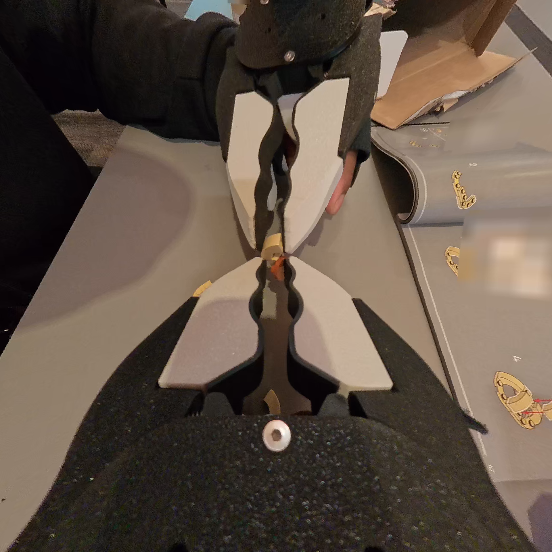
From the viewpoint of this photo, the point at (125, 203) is 9 inches away.
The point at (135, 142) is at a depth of 11 inches.
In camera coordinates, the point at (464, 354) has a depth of 6 inches.
